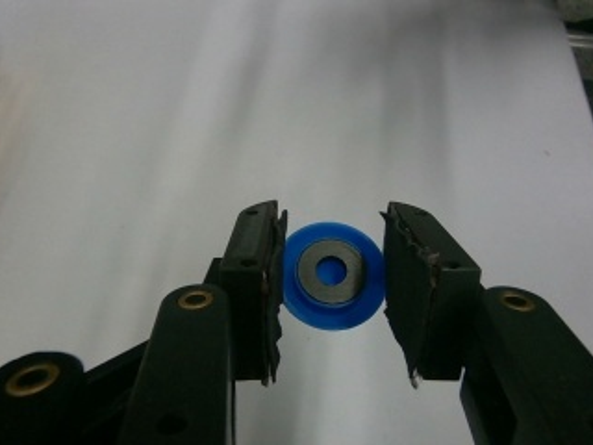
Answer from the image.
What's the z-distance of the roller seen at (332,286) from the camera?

8.6 cm.

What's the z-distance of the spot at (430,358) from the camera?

7.5 cm.

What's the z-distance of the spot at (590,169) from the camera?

21.8 cm.

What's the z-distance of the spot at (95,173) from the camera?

22.2 cm.

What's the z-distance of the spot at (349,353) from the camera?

17.6 cm.

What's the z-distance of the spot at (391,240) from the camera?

8.9 cm.

